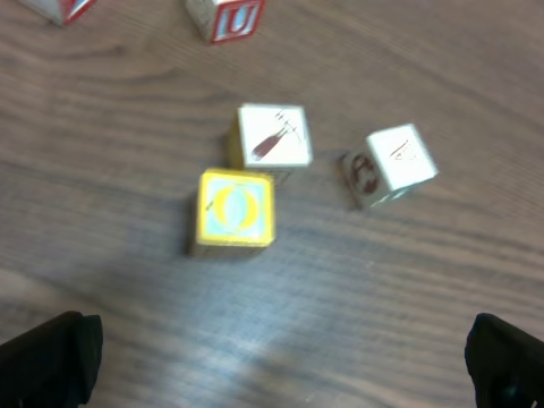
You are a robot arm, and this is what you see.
### Depth reading at the point at (500,113)?
Roughly 266 millimetres from the viewpoint.

### What's the distance to the point at (298,245) from the camera position?
I'd say 183 millimetres.

### Give the depth of the point at (298,350) relative to the camera.
Around 165 millimetres.

### What's the distance from my viewpoint to the point at (109,180)?
The camera is 167 millimetres from the point at (109,180).

### Which sits closer to the camera, the point at (99,204) or the point at (385,26), in this frame?
The point at (99,204) is closer to the camera.

### Less than 90 millimetres from the camera: is that where the point at (428,251) is?
nope

